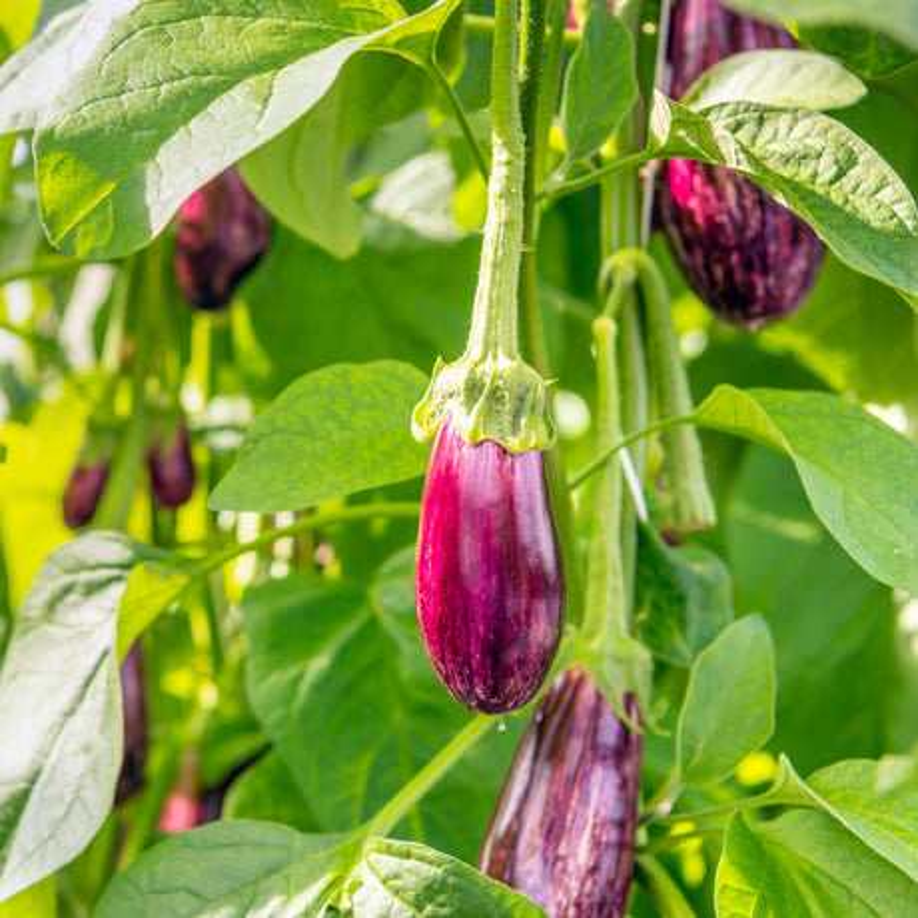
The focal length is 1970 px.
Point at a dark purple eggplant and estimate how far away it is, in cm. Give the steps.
Position in the image: (487, 571)
Edges: (448, 416), (499, 711)
Size in the image = sqrt((499 - 448)^2 + (711 - 416)^2) = 299 px
True size ≈ 12.0 cm
Depth = focal length * true size / size in the image = 1970 * 12.0 / 299 = 79.1 cm
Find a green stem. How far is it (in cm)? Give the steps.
Position in the image: (605, 499)
Edges: (605, 316), (605, 635)
Size in the image = 635 - 316 = 319 px
True size ≈ 15.0 cm
Depth = focal length * true size / size in the image = 1970 * 15.0 / 319 = 92.6 cm
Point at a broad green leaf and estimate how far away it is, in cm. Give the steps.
Position in the image: (364, 705)
Edges: (272, 585), (471, 857)
Size in the image = sqrt((471 - 272)^2 + (857 - 585)^2) = 337 px
True size ≈ 18.5 cm
Depth = focal length * true size / size in the image = 1970 * 18.5 / 337 = 108.1 cm
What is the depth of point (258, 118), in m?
0.775
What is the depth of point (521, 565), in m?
0.785
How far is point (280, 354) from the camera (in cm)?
137.9
